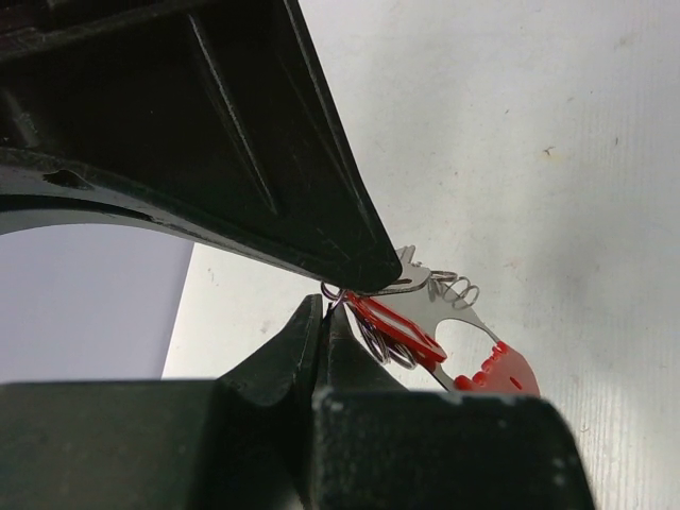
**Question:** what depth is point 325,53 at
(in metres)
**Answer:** Somewhere near 0.613 metres.

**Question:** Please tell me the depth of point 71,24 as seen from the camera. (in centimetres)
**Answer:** Somewhere near 8.8 centimetres.

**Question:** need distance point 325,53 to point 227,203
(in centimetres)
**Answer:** Roughly 57.9 centimetres in a straight line.

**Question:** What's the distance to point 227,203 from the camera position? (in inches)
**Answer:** 4.3 inches or so.

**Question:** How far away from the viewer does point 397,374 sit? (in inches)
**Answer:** Roughly 15.6 inches from the viewpoint.

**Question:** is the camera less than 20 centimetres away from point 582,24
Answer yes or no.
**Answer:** No.

